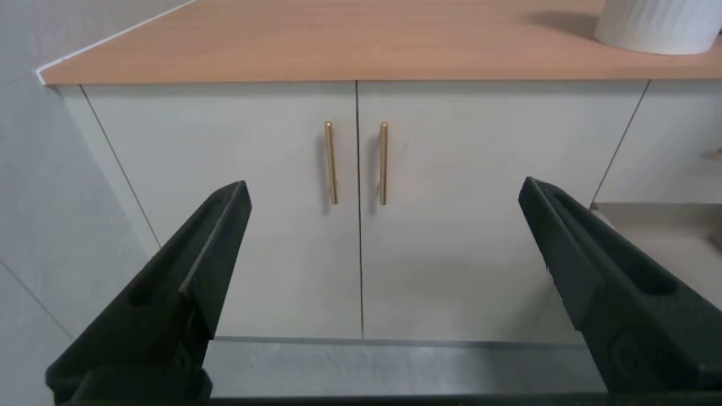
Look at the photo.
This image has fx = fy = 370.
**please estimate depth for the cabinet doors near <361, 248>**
28 in

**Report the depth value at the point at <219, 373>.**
38 in

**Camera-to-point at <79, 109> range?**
21 in

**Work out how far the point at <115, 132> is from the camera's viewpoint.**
22 in

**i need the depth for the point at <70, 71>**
20 in

